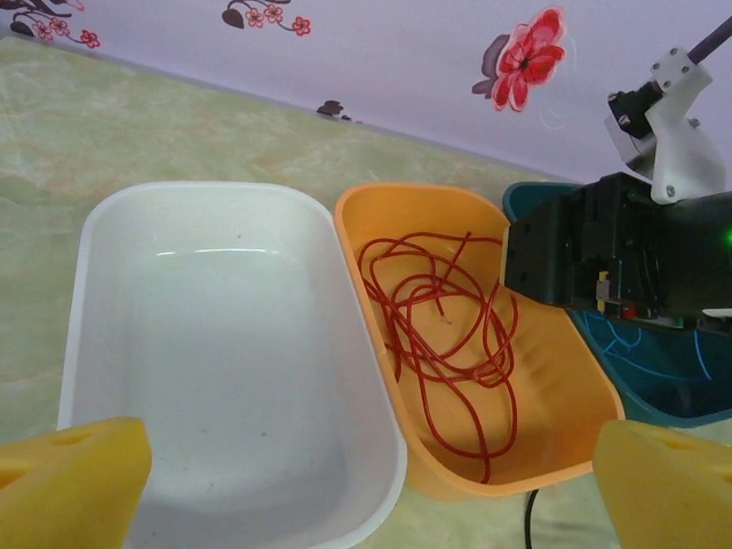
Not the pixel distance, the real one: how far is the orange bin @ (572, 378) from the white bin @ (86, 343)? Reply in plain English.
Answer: Around 0.31 m.
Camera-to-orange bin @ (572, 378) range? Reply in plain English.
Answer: It's about 0.33 m away.
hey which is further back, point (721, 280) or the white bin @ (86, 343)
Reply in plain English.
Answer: The white bin @ (86, 343) lies farther out.
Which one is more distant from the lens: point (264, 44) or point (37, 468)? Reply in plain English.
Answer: The farther one is point (264, 44).
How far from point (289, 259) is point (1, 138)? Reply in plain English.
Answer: Just about 0.27 m.
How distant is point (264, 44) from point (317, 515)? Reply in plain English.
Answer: They're about 0.48 m apart.
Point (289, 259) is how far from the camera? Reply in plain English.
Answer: 0.37 m from the camera.
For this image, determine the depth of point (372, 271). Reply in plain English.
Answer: Point (372, 271) sits about 0.37 m away.
